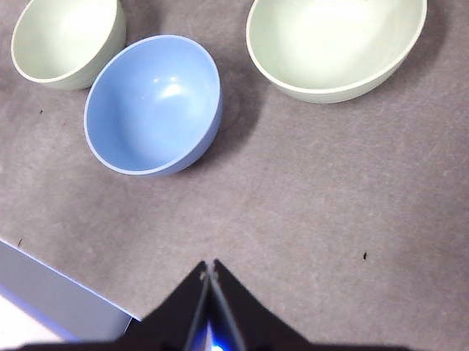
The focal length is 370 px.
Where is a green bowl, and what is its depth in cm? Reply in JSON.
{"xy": [336, 44], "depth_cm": 34.9}
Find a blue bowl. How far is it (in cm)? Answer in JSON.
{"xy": [153, 104], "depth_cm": 39.3}
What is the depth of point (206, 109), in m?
0.367
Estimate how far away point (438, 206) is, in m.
0.287
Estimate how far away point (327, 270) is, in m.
0.302
